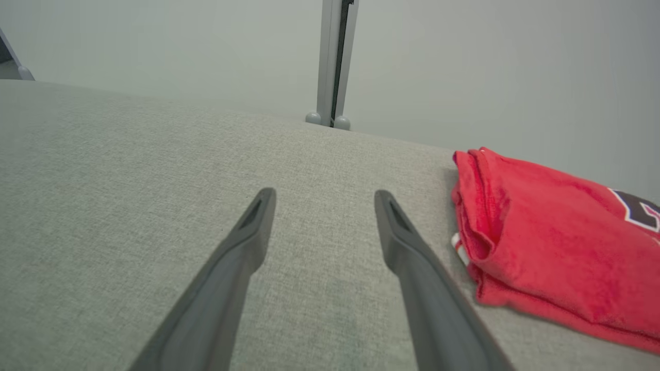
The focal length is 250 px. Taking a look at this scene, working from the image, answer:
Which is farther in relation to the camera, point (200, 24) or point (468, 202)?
point (200, 24)

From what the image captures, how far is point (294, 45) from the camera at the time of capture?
51.4cm

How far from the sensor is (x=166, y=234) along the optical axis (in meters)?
0.160

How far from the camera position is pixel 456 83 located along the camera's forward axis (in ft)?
1.602

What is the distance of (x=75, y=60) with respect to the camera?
26.27 inches

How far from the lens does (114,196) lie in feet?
0.594

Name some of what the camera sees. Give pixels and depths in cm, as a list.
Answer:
- pale metal post [332, 62]: 52.4 cm

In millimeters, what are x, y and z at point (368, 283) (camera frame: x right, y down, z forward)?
(24, 60, 148)

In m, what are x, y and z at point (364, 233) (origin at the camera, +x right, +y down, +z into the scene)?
(0.025, 0.036, 0.177)

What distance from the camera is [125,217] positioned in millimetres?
167

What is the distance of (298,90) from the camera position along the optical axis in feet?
1.877

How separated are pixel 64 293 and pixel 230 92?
574mm

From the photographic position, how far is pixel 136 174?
7.90 inches

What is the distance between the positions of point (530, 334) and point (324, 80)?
20.88 inches

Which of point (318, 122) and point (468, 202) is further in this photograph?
point (318, 122)

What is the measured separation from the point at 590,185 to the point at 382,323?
0.224m

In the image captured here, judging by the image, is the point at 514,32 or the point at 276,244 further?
the point at 514,32

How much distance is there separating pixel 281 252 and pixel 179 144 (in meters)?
0.164
